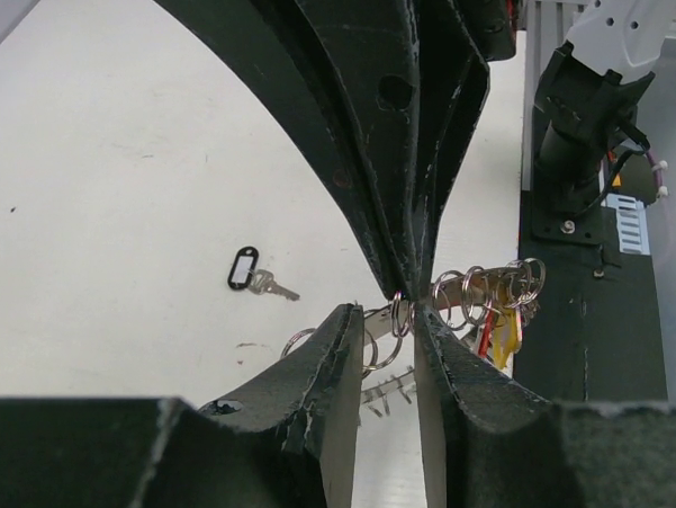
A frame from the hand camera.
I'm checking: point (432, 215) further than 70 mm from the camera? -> yes
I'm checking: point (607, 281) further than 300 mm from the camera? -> yes
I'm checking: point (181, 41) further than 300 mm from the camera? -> yes
